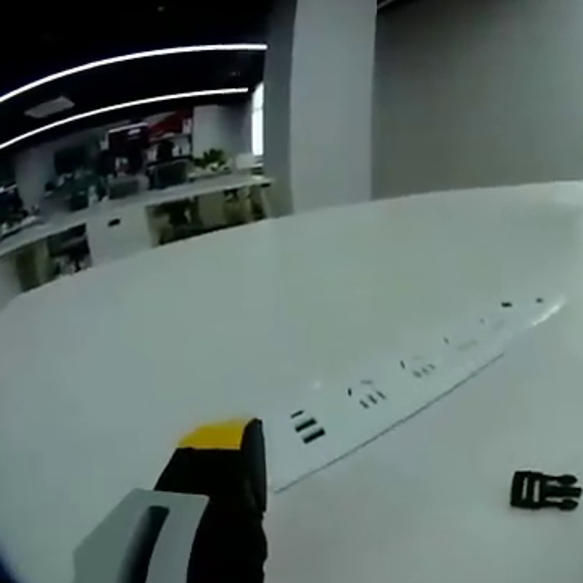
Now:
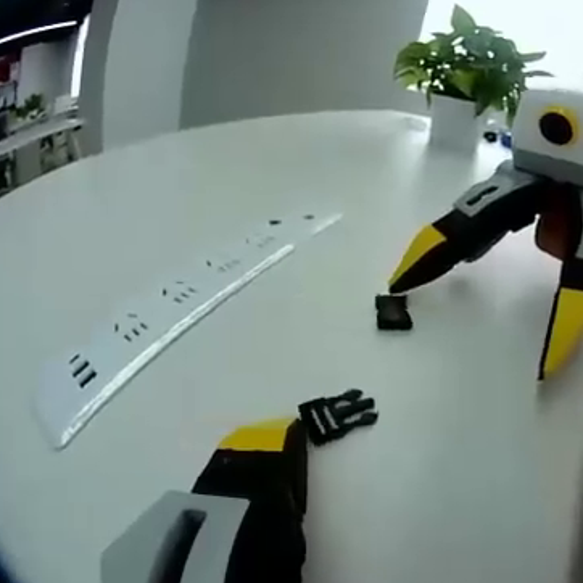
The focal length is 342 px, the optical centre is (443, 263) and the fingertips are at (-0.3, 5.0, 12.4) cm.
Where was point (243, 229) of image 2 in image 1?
[474, 309]
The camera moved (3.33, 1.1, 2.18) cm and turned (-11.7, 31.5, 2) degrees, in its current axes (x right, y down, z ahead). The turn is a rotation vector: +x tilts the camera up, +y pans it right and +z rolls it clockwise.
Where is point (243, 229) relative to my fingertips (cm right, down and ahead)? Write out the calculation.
In image 1: (474, 309)
Lens distortion: too large to triangulate
Depth ≈ 25.2 cm
Right of the camera ≈ -16.9 cm
Down from the camera ≈ -2.9 cm
From the fingertips = (right, down, depth) − fingertips = (-16.9, -2.9, 25.2) − (-0.3, 5.0, 12.4) = (-16.6, -7.9, 12.8) cm
Between the fingers? no
